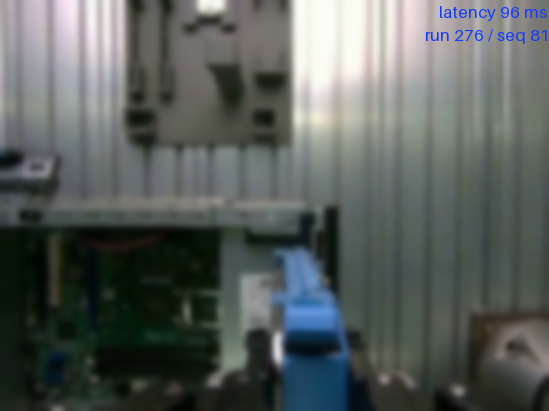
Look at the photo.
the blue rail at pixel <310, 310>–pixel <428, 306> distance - 0.448 m
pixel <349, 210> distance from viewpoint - 0.519 m
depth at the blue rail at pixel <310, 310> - 0.133 m
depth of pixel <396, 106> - 0.519 m
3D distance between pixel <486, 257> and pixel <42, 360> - 0.575 m
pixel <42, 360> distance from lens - 0.495 m
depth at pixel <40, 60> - 0.502 m
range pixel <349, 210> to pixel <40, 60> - 0.431 m
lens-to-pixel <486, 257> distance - 0.528 m
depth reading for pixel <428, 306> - 0.526 m
